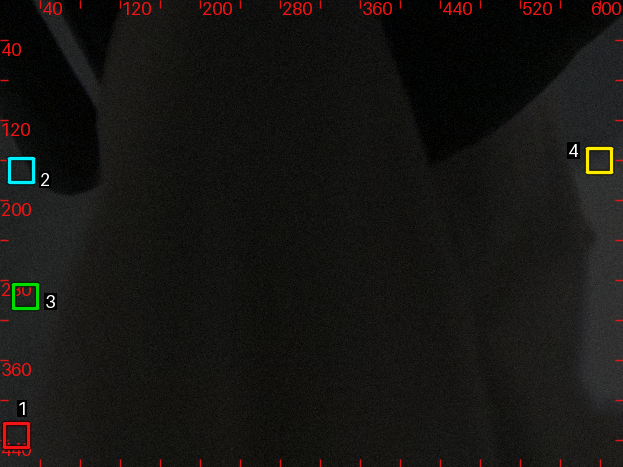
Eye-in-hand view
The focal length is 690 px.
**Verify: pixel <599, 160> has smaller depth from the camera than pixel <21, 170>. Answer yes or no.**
no

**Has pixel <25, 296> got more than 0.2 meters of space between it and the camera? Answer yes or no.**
yes

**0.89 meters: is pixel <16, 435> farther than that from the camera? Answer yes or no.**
no

